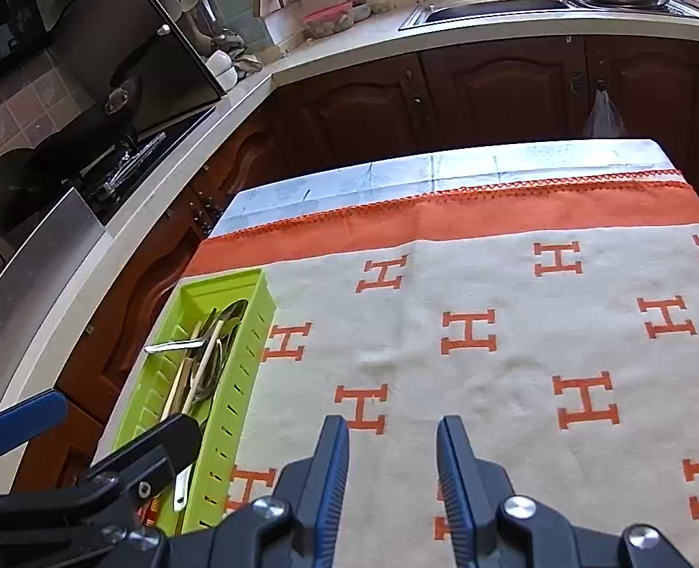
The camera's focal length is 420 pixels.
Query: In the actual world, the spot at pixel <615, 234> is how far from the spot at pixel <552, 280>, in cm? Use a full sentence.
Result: A straight line from the spot at pixel <615, 234> to the spot at pixel <552, 280> would be 9.5 cm long.
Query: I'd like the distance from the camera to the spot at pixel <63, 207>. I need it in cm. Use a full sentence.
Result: The spot at pixel <63, 207> has a depth from the camera of 48.7 cm.
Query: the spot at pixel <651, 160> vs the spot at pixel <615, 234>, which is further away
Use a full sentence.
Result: Between the spot at pixel <651, 160> and the spot at pixel <615, 234>, the greater distance from the camera belongs to the spot at pixel <651, 160>.
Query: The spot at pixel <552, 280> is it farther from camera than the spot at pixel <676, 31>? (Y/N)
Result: N.
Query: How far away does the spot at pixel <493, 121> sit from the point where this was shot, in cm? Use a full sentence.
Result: The estimated depth of the spot at pixel <493, 121> from the camera is 87.1 cm.
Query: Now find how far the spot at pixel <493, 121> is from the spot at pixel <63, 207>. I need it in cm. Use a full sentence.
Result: The estimated distance from the spot at pixel <493, 121> to the spot at pixel <63, 207> is 86.5 cm.
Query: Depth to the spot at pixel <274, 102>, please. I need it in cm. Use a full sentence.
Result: From where the picture was taken, the spot at pixel <274, 102> is about 94.1 cm away.
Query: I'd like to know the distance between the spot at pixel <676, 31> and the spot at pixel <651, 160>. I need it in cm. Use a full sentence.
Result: Going straight from the spot at pixel <676, 31> to the spot at pixel <651, 160> covers 50.5 cm.
